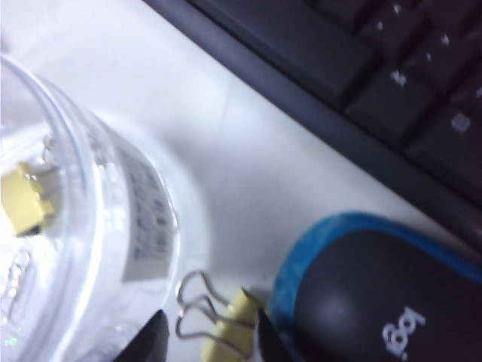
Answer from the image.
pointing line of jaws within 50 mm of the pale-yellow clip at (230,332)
yes
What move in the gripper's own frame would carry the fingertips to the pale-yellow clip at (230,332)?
3 mm right, 30 mm down, 15 mm forward
